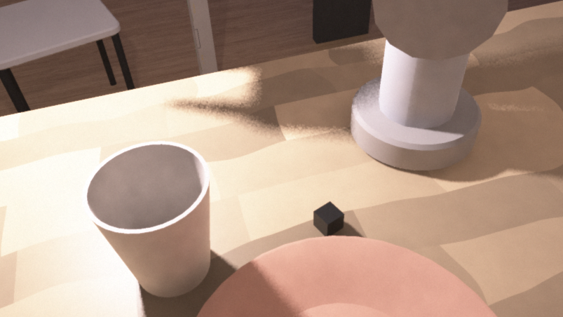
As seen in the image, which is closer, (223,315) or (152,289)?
(223,315)

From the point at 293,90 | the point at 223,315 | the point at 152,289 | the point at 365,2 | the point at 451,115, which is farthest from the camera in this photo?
the point at 365,2

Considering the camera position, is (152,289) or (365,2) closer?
(152,289)

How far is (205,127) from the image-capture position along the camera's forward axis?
0.545 meters

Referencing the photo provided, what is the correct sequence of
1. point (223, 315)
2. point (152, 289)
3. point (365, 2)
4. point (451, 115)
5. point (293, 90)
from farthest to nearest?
1. point (365, 2)
2. point (293, 90)
3. point (451, 115)
4. point (152, 289)
5. point (223, 315)

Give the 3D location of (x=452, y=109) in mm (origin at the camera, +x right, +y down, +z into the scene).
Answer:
(168, -48, 477)

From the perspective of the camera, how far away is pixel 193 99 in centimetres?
58.4

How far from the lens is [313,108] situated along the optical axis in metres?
0.564

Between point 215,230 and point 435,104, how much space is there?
0.236 m

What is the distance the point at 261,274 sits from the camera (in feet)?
1.248

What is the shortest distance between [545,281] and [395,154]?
0.167m

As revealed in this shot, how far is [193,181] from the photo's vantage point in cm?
38.4

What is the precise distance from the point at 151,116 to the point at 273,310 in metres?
0.292

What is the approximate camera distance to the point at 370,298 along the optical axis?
1.238ft

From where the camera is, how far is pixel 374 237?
427 mm

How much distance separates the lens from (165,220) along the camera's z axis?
16.51 inches

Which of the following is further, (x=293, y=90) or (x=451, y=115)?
(x=293, y=90)

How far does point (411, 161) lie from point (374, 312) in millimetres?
163

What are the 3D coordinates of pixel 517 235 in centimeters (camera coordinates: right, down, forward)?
(20.6, 6.8, 42.3)

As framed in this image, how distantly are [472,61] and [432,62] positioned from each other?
0.230m

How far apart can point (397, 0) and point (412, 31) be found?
0.030 m

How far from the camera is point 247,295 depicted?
0.371 m

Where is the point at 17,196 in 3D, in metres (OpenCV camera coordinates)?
(-0.262, 0.037, 0.478)
